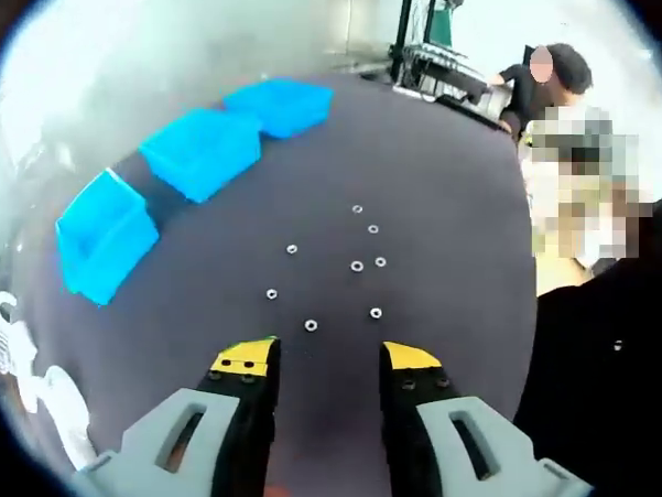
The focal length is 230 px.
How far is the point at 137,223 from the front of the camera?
16.8 centimetres

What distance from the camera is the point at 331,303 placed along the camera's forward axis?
0.18 m

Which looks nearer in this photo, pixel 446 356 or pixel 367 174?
pixel 446 356

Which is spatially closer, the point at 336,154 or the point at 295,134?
the point at 336,154

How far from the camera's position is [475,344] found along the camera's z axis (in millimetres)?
160

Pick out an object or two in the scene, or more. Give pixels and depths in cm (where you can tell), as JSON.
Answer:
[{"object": "seated person", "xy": [547, 82]}, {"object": "dark table", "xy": [437, 175], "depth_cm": 28.8}]

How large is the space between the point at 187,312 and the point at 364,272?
15.5 cm

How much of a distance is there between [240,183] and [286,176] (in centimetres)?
5.6

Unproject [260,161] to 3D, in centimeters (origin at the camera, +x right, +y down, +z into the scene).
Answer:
(-9.2, -11.3, 28.2)

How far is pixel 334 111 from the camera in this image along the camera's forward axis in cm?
38.8

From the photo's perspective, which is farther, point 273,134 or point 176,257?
point 273,134

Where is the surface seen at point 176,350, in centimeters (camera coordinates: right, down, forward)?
(-12.3, 8.2, 14.4)

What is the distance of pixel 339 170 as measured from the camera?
27.7cm

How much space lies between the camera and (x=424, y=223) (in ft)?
0.77

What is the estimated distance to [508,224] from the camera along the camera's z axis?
0.25 meters

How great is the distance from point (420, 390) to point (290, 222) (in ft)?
0.62

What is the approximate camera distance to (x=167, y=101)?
34.3cm

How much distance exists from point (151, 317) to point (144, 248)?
0.08 meters
